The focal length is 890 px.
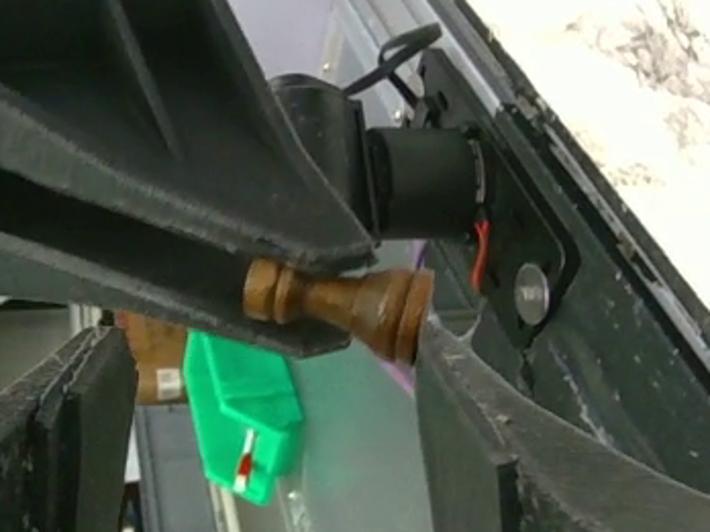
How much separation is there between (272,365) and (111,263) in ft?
2.346

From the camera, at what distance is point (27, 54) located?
0.171 m

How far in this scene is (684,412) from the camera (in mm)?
358

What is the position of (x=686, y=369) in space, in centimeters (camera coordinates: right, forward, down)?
(12.9, 35.7, 4.1)

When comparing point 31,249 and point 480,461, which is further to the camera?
point 31,249

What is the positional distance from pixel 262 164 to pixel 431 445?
6.4 centimetres

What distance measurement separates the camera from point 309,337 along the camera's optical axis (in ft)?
0.526

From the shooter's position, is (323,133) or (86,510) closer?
(86,510)

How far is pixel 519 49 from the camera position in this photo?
1.529 ft

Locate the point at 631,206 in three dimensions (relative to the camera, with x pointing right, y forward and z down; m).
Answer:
(0.117, 0.384, -0.025)

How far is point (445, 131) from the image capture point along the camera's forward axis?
19.13 inches

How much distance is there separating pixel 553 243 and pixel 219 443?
562 millimetres

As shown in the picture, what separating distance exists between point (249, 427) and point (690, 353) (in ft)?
1.834

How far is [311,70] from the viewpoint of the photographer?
0.766 metres

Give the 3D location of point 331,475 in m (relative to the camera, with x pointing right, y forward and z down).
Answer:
(-0.022, 0.784, 0.183)

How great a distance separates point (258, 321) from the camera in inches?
6.32

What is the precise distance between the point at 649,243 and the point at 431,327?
10.11 inches

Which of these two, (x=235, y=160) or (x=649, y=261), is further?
(x=649, y=261)

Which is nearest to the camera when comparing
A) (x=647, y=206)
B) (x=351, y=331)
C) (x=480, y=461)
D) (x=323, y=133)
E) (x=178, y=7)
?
(x=480, y=461)

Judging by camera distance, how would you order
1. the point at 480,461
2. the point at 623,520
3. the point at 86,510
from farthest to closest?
the point at 86,510 > the point at 480,461 > the point at 623,520

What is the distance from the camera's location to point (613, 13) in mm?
386

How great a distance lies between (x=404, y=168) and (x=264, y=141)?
0.990ft

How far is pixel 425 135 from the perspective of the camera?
48.0cm
